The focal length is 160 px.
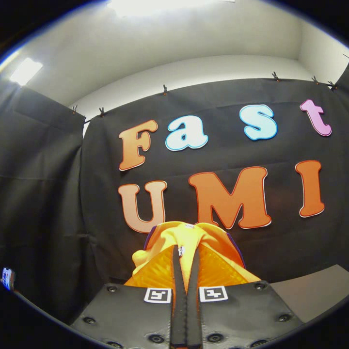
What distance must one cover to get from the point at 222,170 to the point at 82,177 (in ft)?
2.99

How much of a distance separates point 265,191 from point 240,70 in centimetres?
143.2

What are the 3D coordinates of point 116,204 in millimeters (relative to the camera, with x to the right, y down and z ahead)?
(-358, 207, 924)

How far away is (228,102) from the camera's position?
2.683 ft

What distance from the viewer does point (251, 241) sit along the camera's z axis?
0.61 meters

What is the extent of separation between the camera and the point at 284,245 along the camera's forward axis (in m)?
0.54

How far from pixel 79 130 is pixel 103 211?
771 millimetres

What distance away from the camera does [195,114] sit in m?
0.88

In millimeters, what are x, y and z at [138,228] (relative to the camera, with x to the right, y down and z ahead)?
(-209, 348, 837)

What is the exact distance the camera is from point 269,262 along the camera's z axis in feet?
1.80

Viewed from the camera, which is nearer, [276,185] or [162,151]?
[276,185]

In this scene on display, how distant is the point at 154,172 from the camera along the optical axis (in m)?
0.87

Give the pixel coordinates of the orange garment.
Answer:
[189, 239]

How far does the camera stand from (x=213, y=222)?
69.4cm

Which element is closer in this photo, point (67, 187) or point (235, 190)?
point (235, 190)

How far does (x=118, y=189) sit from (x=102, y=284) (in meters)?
0.80

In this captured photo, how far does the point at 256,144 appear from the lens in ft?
2.31
